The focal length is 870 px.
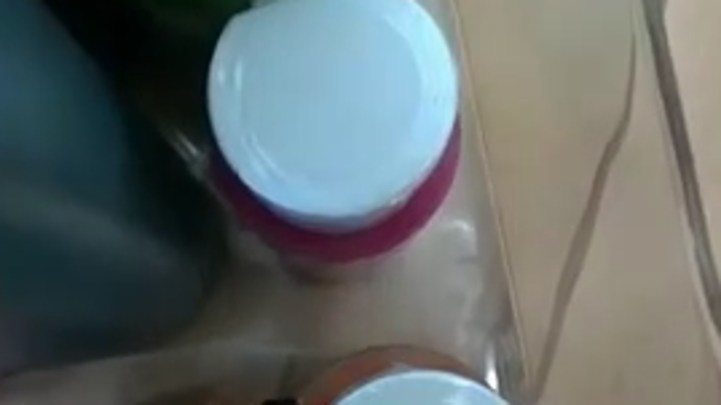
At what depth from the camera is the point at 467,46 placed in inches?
7.92

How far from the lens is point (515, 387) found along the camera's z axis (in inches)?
7.56

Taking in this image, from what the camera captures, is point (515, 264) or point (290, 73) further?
point (515, 264)

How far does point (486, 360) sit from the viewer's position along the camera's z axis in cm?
19.2

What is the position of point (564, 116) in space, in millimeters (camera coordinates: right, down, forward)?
(46, -19, 200)

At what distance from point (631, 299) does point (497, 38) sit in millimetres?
66

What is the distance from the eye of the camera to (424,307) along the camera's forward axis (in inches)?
7.61

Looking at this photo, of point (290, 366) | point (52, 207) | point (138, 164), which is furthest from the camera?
point (290, 366)

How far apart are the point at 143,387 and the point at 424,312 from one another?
65 mm

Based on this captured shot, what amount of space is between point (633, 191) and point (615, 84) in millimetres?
25

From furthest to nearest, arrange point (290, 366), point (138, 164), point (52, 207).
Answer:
point (290, 366), point (138, 164), point (52, 207)

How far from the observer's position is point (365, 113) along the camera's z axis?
9.3 centimetres

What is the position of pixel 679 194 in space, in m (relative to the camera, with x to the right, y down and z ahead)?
(0.072, -0.001, 0.199)

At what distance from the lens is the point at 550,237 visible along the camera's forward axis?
197 mm

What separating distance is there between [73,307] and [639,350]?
137mm

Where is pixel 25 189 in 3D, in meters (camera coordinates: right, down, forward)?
(-0.027, -0.001, 0.070)

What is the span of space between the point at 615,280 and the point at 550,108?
0.041 metres

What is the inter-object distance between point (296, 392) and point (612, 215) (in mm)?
81

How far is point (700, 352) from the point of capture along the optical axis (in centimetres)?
19.5

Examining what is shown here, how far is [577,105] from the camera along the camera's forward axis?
0.201 meters

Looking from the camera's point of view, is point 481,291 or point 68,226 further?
point 481,291

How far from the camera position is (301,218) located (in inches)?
3.79
